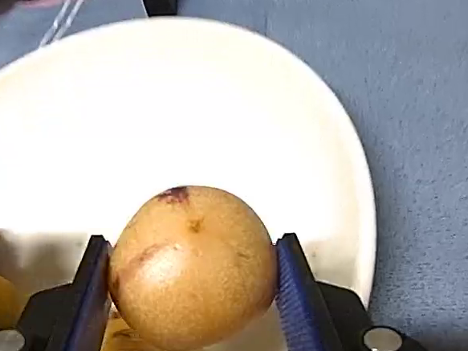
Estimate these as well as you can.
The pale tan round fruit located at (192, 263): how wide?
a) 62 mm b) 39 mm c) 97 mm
b
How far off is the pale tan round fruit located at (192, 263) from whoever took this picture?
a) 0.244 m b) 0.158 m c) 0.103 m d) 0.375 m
c
